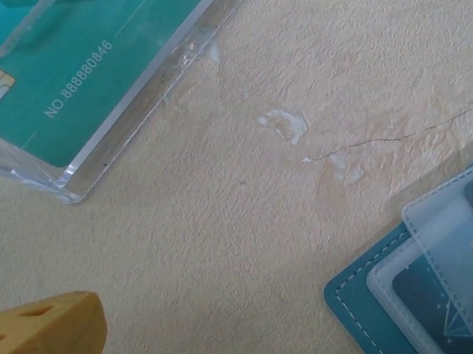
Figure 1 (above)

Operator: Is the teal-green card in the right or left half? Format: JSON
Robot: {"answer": "left"}
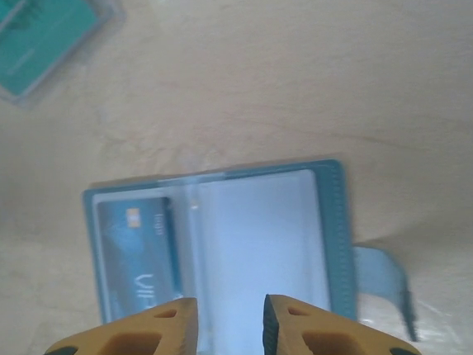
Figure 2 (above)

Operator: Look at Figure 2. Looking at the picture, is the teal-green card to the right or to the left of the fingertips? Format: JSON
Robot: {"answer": "left"}
